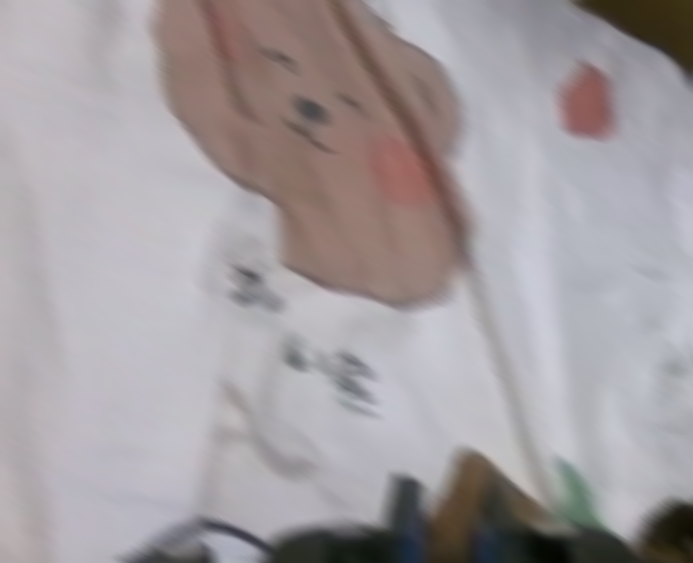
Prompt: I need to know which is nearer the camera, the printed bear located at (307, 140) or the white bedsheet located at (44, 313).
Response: Pretty sure it's the white bedsheet.

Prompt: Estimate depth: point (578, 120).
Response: It's roughly 48.4 centimetres from the lens.

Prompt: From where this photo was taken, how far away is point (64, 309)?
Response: 24.9 centimetres or so.

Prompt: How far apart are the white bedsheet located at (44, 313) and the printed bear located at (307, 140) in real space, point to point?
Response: 15.0 centimetres

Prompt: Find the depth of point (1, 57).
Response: I'd say 26.4 centimetres.

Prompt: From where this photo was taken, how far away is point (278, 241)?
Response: Roughly 31.5 centimetres.

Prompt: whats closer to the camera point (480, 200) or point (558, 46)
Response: Point (480, 200) is nearer the lens.

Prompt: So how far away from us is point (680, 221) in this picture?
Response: I'd say 51.9 centimetres.

